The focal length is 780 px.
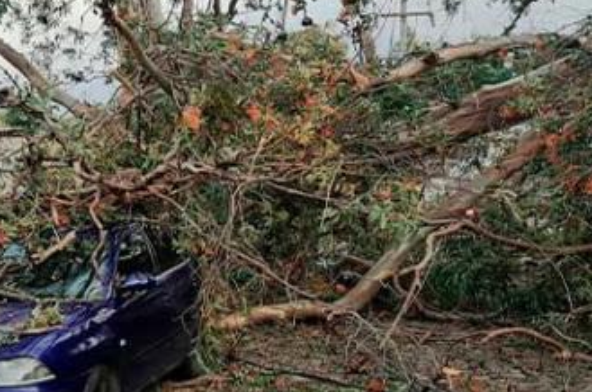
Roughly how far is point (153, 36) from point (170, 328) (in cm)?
236

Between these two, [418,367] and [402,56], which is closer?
[418,367]

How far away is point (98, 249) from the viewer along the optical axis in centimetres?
541

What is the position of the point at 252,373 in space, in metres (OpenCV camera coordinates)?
(-0.39, 1.59, 6.84)

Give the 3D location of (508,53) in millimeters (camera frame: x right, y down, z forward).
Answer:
(2430, -1624, 9216)

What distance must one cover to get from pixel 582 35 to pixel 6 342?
6.70 metres

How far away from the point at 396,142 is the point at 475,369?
238 cm

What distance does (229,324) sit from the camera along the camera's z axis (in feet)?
21.2

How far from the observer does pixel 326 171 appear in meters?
6.13

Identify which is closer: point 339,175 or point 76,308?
point 76,308

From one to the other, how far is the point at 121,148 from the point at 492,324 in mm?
4512

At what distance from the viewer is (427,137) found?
8158 mm

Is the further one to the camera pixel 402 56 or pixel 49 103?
pixel 402 56

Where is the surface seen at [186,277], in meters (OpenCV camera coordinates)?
(-0.92, 0.68, 6.40)

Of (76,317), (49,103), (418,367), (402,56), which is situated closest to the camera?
(76,317)

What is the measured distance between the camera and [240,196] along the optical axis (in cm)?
599

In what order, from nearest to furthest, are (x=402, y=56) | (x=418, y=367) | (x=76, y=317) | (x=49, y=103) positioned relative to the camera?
(x=76, y=317), (x=49, y=103), (x=418, y=367), (x=402, y=56)

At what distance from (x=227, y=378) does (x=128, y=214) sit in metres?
1.80

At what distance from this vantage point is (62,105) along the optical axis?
605 centimetres

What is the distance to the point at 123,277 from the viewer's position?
5392 mm

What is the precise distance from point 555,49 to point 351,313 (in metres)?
3.89

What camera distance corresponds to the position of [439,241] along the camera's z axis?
7440 mm

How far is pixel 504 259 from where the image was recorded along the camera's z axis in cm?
835
